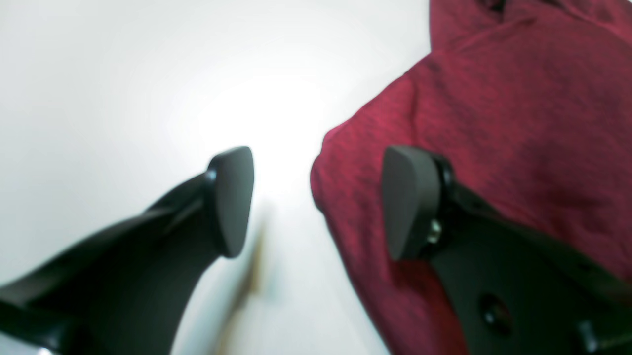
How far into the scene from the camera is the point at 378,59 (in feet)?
0.56

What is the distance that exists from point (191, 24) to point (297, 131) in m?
0.11

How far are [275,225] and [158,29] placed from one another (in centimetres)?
15.1

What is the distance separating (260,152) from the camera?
145 millimetres

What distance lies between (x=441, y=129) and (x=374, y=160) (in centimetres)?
4.8

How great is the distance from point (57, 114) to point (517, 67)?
0.898 feet

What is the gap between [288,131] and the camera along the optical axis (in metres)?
0.15

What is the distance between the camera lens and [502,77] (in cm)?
16.6

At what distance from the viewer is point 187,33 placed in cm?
17.1

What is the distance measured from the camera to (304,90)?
0.523 ft

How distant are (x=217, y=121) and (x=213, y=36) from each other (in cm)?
6.4

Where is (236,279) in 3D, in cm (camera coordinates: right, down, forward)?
(-3.8, 4.5, 12.1)

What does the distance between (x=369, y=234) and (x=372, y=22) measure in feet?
0.48

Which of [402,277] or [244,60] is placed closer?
[402,277]

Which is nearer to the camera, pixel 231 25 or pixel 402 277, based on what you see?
pixel 402 277

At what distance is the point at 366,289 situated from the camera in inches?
4.72

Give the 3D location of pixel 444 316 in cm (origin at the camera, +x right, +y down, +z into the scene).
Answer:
(5.2, 5.8, 11.4)

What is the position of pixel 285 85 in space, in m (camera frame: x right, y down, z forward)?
(-0.022, -0.057, 0.160)

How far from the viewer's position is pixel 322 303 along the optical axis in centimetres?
11.9

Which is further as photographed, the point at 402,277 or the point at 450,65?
the point at 450,65

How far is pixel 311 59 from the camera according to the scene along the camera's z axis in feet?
0.55
